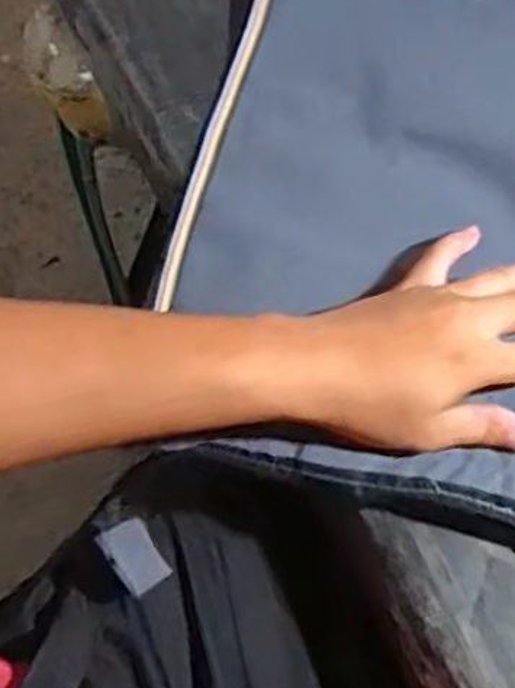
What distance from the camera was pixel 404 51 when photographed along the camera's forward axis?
51.1cm

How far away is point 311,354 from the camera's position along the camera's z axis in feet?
1.285

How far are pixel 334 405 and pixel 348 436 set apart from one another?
2.5 centimetres

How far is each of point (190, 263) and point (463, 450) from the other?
0.187 meters

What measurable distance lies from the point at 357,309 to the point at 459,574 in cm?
13.9

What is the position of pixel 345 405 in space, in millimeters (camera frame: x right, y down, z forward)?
(43, 28, 386)

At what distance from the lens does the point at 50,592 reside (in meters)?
0.465

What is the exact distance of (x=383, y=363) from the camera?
0.385m

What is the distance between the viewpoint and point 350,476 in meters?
0.410

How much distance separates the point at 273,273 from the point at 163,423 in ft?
0.430

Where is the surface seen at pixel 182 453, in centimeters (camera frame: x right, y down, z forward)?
(-3.6, 5.5, 43.6)

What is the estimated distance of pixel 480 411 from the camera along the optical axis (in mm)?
402

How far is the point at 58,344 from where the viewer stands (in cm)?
36.9

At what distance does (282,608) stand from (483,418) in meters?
0.158

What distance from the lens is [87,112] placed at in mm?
851

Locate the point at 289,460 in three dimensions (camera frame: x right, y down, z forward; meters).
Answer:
(0.018, 0.057, 0.417)

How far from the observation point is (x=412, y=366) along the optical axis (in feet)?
1.254

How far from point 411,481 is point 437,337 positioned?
2.86 inches
